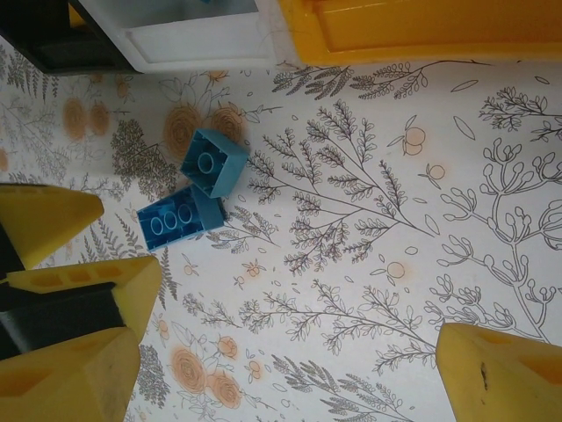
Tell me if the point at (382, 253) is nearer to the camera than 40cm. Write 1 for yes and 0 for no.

1

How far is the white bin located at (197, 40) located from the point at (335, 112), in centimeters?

8.2cm

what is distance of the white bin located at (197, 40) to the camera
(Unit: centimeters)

18.0cm

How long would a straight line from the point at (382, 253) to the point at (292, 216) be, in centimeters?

5.8cm

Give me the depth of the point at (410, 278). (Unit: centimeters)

17.9cm

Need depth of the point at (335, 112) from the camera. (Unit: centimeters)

18.7cm

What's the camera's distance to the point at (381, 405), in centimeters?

19.8cm

